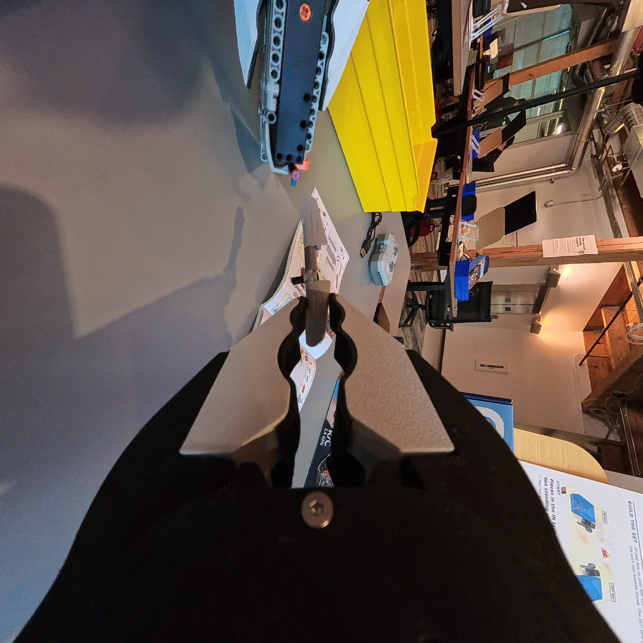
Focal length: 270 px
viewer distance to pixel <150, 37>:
0.17 m
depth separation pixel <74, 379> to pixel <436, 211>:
2.72 m
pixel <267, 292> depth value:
0.27 m
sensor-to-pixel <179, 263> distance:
0.19 m
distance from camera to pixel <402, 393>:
0.08 m
